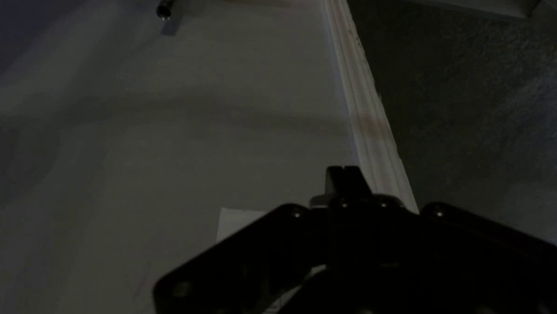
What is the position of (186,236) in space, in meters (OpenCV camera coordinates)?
(-0.082, 0.071, 0.304)

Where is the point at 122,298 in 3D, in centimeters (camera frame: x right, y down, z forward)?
(-11.8, 10.7, 26.0)

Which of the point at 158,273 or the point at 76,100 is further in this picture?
the point at 76,100

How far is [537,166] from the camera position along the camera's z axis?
213.7 centimetres

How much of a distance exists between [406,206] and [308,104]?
191mm

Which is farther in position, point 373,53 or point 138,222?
point 373,53

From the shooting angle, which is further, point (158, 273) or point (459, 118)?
point (459, 118)

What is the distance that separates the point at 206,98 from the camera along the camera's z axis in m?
0.440

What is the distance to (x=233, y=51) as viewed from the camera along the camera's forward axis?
20.76 inches

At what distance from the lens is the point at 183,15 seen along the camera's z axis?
1.885ft

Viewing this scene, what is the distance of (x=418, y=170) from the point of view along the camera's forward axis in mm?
2192

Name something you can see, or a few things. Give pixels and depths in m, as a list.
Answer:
- light switch (234, 220): 0.321 m

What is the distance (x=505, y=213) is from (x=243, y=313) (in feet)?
9.762

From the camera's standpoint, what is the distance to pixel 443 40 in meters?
1.543

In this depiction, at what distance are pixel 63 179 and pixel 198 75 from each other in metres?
0.218

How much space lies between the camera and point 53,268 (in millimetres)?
266

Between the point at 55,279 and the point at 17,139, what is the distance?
167 mm

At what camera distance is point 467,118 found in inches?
73.95
